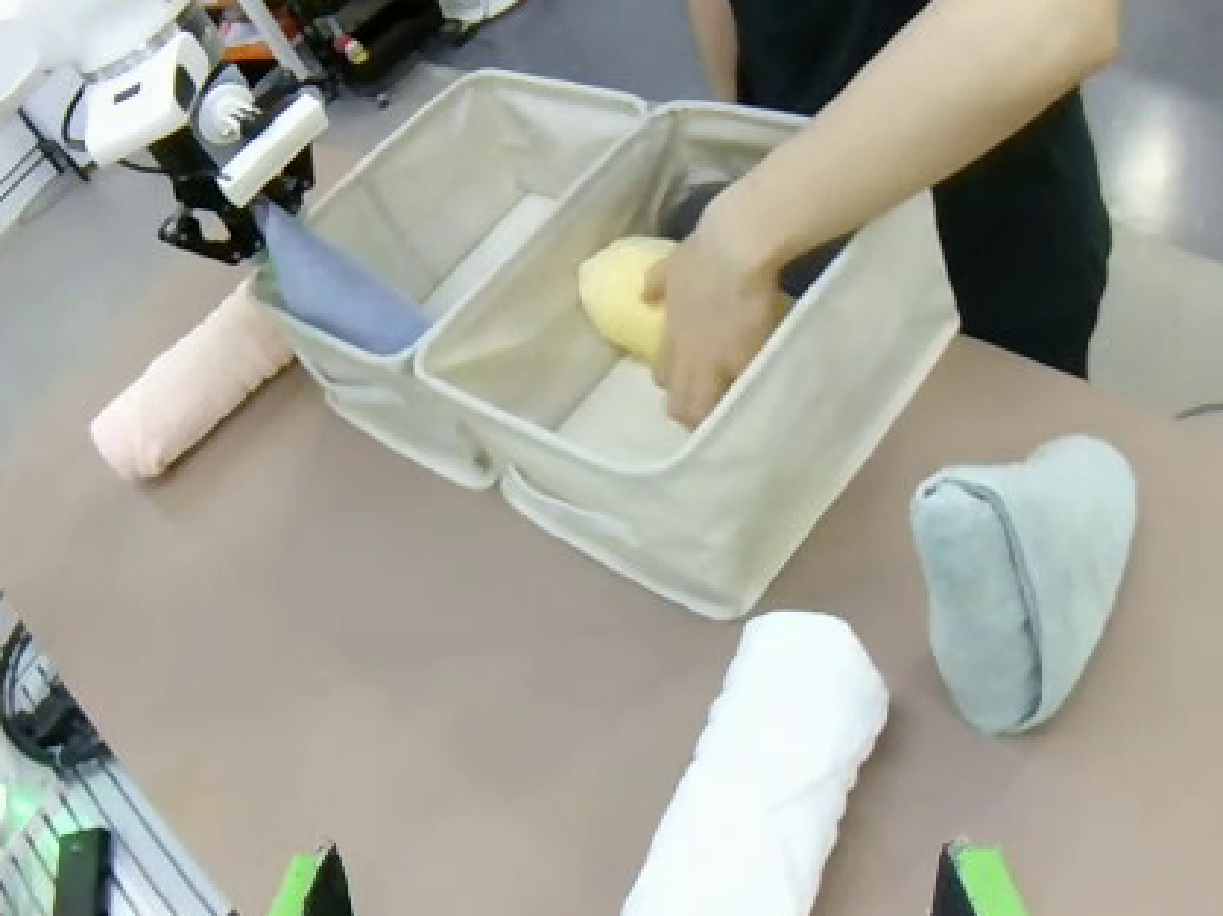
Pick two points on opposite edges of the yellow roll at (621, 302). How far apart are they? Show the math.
Actual size ≈ 7.4 cm
Opposite edges: (617, 343), (629, 238)
Size in the image = √((629 − 617)² + (343 − 238)²) = 106 px
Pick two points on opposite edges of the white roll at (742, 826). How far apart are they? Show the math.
Actual size ≈ 7.9 cm
Opposite edges: (674, 797), (825, 862)
Size in the image = √((825 − 674)² + (862 − 797)²) = 164 px
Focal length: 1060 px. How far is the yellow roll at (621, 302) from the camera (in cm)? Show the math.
Depth = focal length × actual size ÷ size in the image = 1060 × 7.4 ÷ 106 = 74.0 cm
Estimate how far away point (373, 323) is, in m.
0.739
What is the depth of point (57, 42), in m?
0.502
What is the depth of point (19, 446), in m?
1.043
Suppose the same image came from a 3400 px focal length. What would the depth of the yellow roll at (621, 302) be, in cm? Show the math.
Depth = focal length × actual size ÷ size in the image = 3400 × 7.4 ÷ 106 = 237.4 cm
